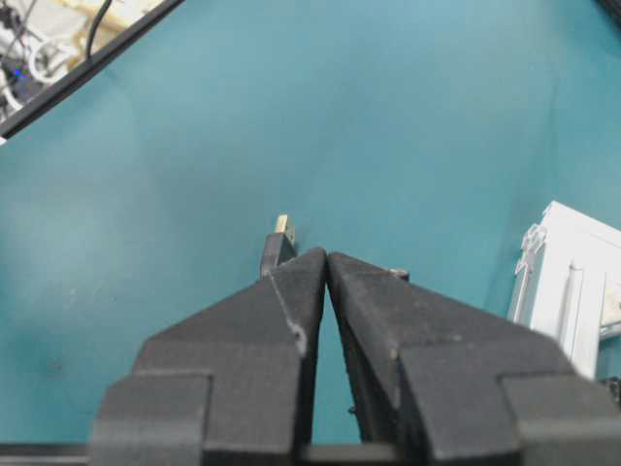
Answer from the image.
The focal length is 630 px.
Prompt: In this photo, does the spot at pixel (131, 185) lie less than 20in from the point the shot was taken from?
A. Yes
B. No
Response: A. Yes

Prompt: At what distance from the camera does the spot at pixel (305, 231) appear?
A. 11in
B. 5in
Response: A. 11in

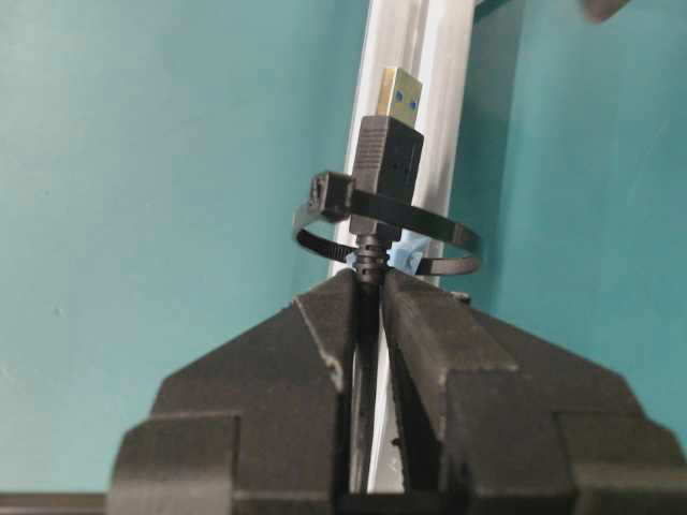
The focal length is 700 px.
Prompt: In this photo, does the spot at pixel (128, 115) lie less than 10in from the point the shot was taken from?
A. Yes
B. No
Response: A. Yes

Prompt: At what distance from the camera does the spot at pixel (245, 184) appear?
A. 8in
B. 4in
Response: A. 8in

